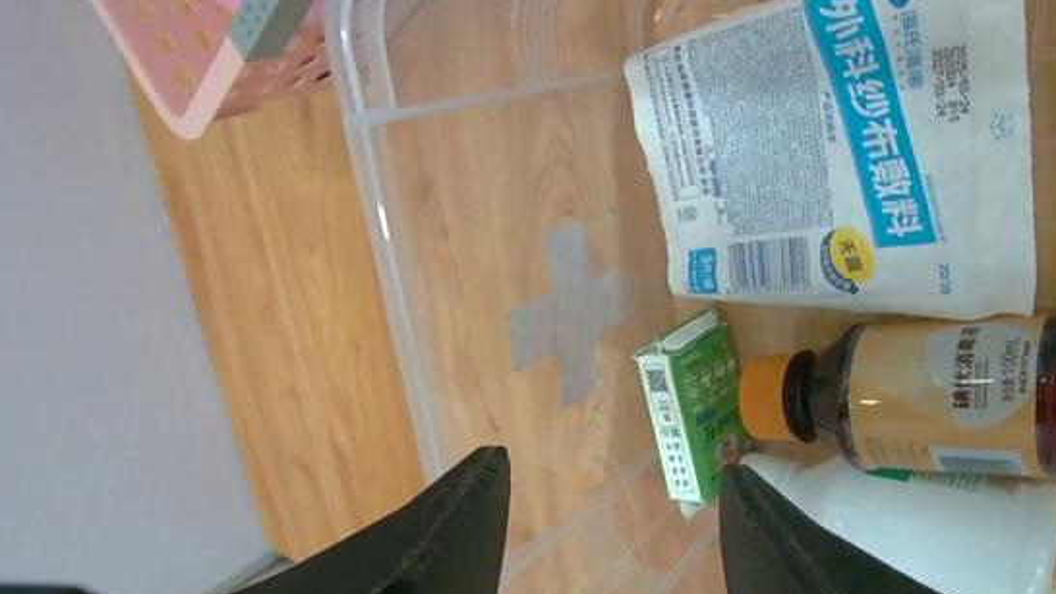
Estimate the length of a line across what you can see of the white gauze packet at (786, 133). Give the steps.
True span ≈ 11.2 cm
Opposite edges: (640, 141), (1029, 120)
Span in pixels = √((1029 − 640)² + (141 − 120)²) = 390 px
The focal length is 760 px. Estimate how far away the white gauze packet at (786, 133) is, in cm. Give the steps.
Depth = focal length × true span ÷ span in pixels = 760 × 11.2 ÷ 390 = 21.8 cm
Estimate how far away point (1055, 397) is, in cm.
18.6
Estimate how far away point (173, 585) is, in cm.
53.7
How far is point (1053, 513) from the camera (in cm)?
21.1
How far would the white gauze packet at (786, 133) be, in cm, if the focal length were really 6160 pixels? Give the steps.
Depth = focal length × true span ÷ span in pixels = 6160 × 11.2 ÷ 390 = 176.9 cm
